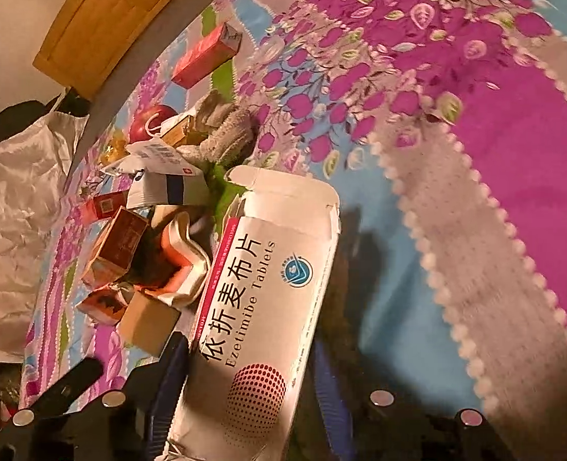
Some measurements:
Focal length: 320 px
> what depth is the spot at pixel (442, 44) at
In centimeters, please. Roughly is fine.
about 17 cm
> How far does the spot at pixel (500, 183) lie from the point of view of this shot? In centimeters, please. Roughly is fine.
about 12 cm
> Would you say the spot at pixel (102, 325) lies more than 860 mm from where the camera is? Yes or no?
no
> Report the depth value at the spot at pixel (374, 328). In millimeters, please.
about 137 mm
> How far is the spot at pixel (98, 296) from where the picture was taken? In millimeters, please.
about 288 mm
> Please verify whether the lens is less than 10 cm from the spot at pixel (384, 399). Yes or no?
yes
